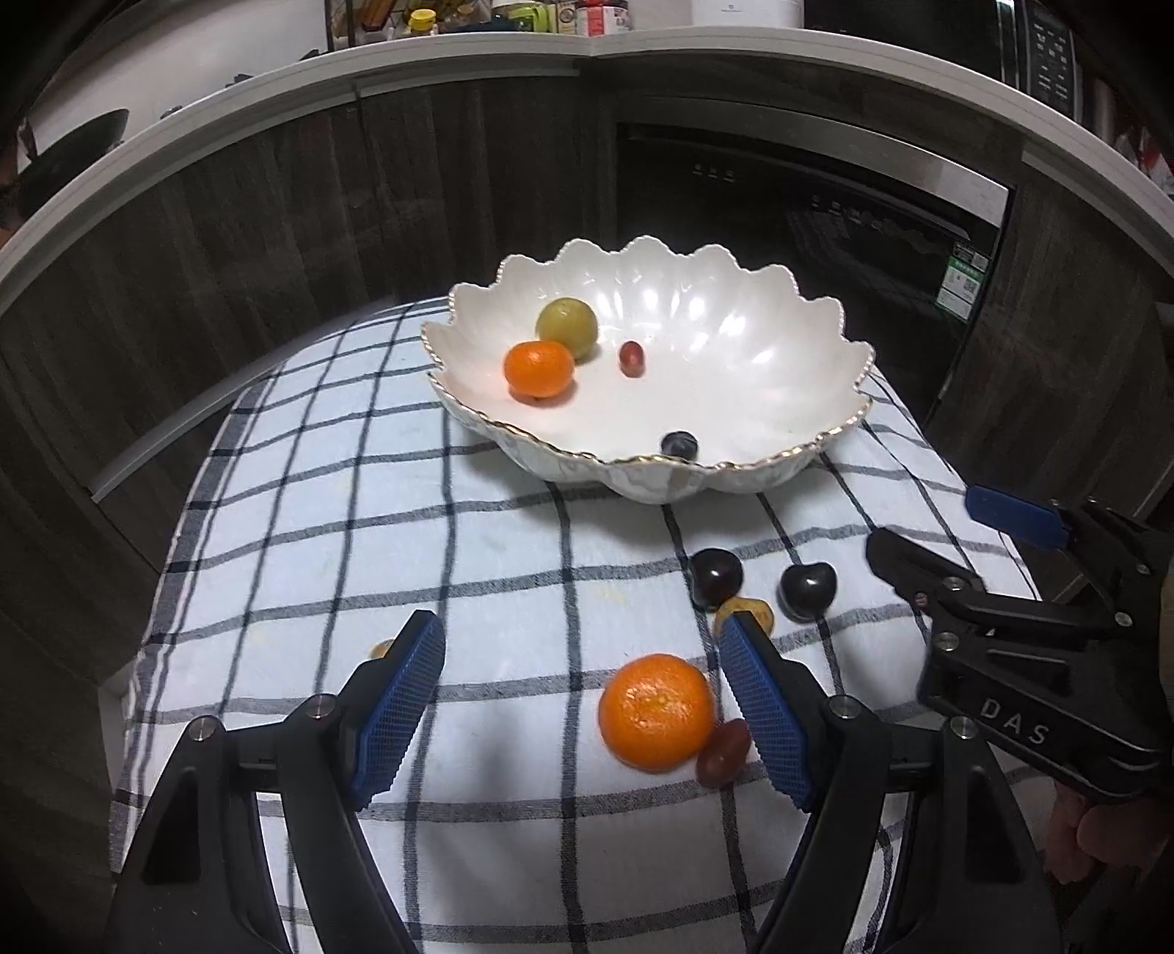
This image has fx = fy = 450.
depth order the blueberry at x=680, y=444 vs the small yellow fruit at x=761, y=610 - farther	the blueberry
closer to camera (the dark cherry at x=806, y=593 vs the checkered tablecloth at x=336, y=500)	the dark cherry
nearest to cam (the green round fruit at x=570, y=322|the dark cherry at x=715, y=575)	the dark cherry
